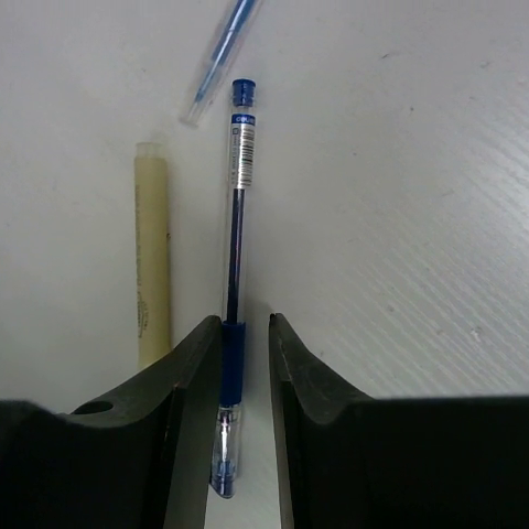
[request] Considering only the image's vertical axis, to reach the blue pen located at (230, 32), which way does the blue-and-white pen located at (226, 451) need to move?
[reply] up
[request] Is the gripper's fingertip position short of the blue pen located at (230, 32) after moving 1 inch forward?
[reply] yes
